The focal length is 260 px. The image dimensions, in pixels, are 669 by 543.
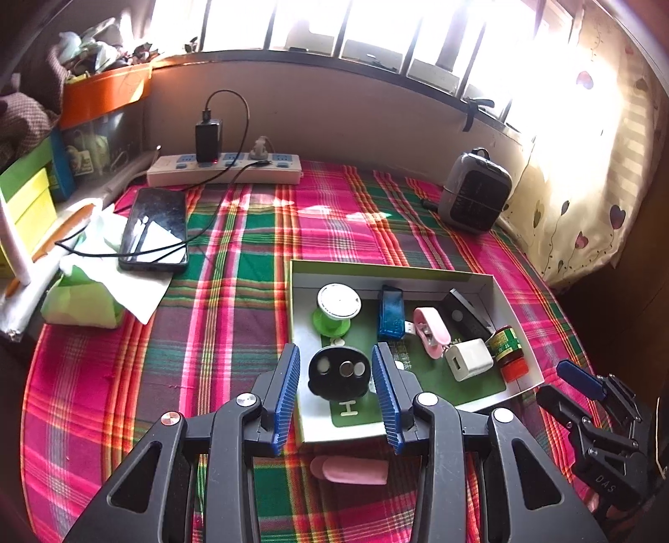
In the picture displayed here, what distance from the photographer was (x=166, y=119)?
379 mm

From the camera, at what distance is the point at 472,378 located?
0.702 feet

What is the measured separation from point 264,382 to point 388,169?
1.788ft

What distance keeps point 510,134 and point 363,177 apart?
42.5cm

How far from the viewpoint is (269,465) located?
0.138 metres

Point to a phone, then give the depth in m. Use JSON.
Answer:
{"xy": [155, 226], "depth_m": 0.232}

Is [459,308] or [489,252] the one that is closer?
[459,308]

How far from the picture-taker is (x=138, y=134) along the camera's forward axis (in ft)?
1.201

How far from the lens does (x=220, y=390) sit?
0.540ft

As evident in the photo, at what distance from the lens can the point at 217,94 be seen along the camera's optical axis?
1.217 ft

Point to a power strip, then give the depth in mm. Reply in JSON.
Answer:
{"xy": [223, 163], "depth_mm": 349}

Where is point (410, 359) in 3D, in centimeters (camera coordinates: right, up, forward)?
(6.9, -6.7, 21.7)

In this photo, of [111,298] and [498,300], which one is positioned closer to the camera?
[111,298]

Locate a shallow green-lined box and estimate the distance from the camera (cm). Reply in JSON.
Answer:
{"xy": [376, 267], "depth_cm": 23.9}

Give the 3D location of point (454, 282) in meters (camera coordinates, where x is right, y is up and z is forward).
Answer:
(0.137, 0.002, 0.272)

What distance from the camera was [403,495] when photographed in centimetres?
13.5

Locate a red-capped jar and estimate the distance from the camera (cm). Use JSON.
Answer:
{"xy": [508, 351], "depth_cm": 21.2}

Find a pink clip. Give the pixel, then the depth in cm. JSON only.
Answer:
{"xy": [433, 336], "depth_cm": 20.9}

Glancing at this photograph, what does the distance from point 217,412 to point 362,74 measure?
1.826 ft

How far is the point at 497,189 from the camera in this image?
34.7cm

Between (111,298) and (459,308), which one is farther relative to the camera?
(459,308)

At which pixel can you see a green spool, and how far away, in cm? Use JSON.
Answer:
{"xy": [338, 309], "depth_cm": 19.6}

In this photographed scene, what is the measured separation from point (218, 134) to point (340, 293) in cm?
31.6
